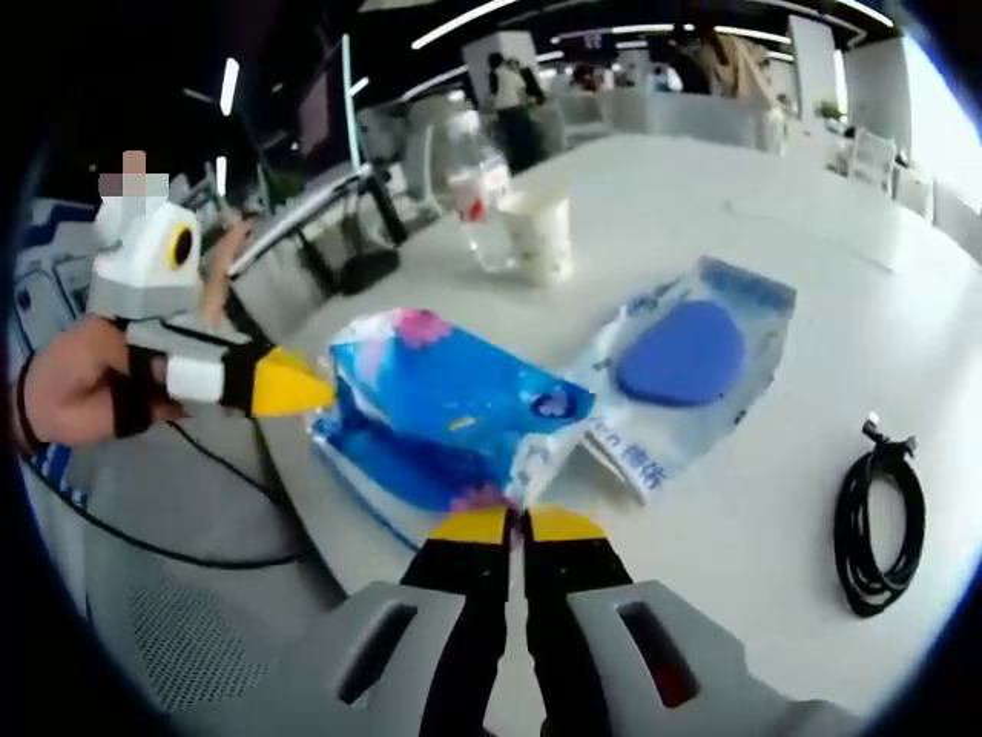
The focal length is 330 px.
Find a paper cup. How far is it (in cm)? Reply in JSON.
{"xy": [537, 215], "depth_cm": 24.6}
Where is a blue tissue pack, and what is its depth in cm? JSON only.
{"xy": [441, 423], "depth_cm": 14.9}
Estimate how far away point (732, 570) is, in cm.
10.6
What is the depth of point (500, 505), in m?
0.108
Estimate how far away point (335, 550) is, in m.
0.168
